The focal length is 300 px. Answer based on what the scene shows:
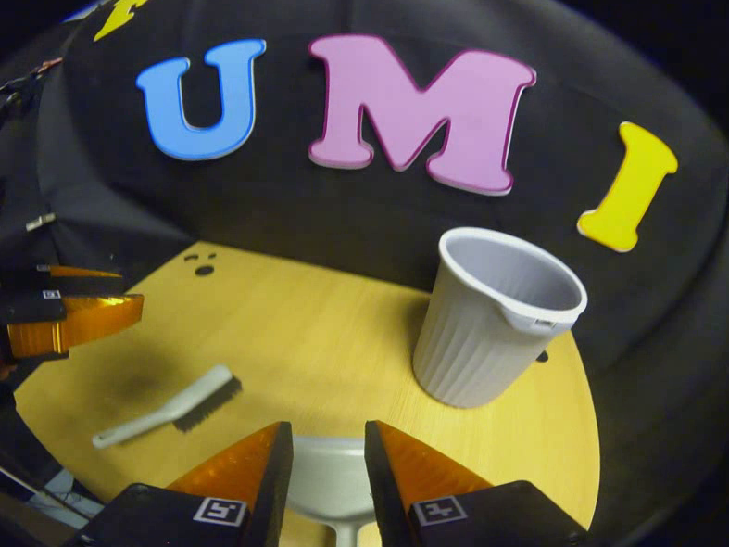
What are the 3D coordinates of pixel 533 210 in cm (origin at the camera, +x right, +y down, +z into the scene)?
(30.0, -13.0, 45.4)

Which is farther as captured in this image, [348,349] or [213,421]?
[348,349]

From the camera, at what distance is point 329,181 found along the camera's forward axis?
1.725 ft

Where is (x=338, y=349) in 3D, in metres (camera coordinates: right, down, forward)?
(-0.046, 0.155, 0.520)

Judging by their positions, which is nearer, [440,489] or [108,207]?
[440,489]

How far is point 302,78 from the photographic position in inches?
15.23

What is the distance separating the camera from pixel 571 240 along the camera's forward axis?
1.498 feet

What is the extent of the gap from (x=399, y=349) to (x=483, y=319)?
0.25 meters

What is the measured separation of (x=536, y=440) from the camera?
0.36m

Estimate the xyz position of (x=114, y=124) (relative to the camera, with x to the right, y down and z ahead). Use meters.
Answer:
(-0.608, -0.465, 0.456)

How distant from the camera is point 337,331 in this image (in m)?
0.56

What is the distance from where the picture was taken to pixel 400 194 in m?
0.52

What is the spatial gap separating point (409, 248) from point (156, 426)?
0.58 m

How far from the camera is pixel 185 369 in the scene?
1.358 feet

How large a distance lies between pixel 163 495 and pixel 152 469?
36.2cm

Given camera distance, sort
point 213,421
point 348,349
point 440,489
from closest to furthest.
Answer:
1. point 440,489
2. point 213,421
3. point 348,349

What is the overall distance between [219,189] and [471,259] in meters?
0.54

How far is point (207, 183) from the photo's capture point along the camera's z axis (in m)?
0.57

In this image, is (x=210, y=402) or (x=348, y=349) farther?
(x=348, y=349)

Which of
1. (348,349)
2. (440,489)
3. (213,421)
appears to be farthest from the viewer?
(348,349)

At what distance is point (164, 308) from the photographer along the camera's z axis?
1.780 ft

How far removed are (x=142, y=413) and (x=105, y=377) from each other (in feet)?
0.42

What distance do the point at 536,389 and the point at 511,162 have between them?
0.47 metres
